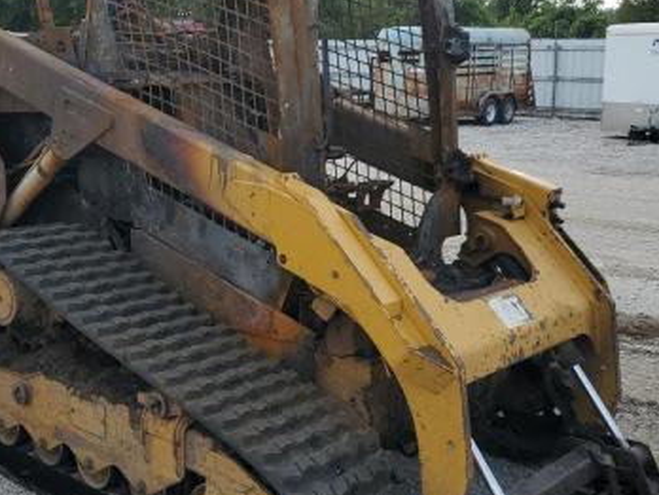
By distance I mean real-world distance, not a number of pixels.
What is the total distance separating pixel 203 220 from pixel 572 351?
166 centimetres

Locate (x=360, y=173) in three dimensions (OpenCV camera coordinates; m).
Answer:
(0.14, -0.34, 4.71)

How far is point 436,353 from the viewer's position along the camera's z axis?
10.8 feet

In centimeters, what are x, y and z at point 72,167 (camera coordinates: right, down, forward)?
(-118, -37, 464)

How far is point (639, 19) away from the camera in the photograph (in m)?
55.8

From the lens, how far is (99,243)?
4303 millimetres

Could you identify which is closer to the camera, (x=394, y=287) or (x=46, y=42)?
(x=394, y=287)

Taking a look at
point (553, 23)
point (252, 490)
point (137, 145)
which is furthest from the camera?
point (553, 23)

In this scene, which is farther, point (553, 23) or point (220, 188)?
point (553, 23)

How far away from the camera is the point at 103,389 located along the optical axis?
12.8ft

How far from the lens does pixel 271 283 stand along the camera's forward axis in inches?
151

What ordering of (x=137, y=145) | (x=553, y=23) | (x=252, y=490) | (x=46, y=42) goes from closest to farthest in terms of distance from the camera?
(x=252, y=490), (x=137, y=145), (x=46, y=42), (x=553, y=23)

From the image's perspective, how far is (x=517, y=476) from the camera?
4.50m

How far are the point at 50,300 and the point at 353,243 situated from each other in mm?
1221

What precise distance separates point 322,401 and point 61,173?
1.82 m

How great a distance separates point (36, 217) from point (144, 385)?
4.33 ft

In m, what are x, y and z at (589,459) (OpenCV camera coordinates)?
(1.03, 0.84, 4.04)

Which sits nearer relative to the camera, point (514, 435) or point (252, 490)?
point (252, 490)

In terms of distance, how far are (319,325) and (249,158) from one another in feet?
2.25

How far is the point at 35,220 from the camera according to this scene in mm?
4802

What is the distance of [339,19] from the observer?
4.41 meters

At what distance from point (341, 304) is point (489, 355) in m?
0.60

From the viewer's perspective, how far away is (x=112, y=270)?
4145mm
